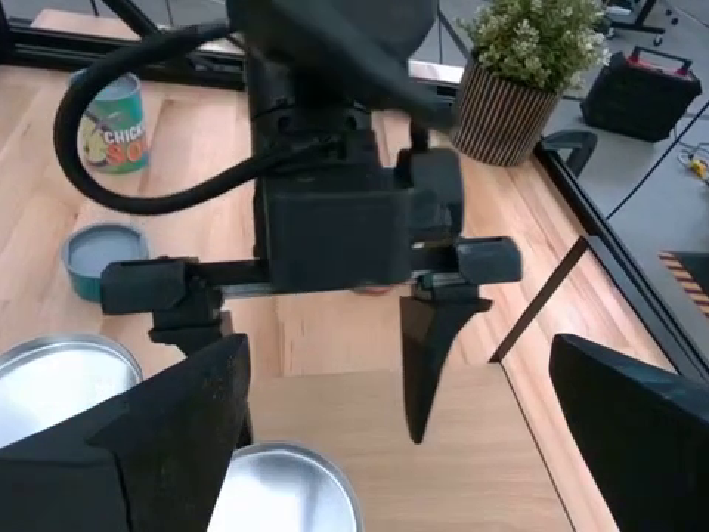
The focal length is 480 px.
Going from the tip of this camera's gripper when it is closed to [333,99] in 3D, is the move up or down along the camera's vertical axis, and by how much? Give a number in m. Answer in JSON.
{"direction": "up", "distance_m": 0.083}

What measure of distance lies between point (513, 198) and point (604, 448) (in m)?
0.57

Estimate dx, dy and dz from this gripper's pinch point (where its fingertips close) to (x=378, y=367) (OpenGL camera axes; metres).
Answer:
(0.008, -0.065, -0.294)

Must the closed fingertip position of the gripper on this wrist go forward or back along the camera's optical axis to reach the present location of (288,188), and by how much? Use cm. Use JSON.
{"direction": "forward", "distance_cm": 6.1}

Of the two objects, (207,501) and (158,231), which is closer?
(207,501)

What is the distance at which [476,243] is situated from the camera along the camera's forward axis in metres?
0.23

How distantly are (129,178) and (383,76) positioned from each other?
0.44 m

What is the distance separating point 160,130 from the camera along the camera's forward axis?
1.890ft

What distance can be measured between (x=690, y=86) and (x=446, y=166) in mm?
3163

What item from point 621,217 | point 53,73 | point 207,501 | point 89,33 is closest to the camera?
point 207,501

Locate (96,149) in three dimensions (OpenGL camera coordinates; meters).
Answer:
(-0.260, 0.117, -0.486)

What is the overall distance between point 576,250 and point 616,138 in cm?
304.9

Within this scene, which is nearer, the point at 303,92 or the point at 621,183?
the point at 303,92

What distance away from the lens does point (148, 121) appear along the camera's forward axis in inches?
22.97

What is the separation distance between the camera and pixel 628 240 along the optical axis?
2123 mm

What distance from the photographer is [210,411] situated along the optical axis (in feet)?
0.28

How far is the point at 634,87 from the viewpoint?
105.36 inches

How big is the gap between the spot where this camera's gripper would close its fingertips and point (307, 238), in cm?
6.7

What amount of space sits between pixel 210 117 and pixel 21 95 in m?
0.22

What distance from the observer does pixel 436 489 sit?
0.30m

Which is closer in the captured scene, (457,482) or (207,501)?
(207,501)

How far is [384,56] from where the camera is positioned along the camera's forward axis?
0.15 metres

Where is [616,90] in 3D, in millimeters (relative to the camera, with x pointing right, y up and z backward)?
(1497, 999, -2707)

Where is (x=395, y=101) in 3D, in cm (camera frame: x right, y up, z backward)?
(1.3, 5.1, -14.8)

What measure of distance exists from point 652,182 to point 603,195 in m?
0.43

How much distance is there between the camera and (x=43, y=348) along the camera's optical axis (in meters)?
0.22

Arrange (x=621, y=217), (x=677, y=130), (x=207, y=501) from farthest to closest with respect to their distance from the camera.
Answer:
(x=677, y=130) > (x=621, y=217) > (x=207, y=501)
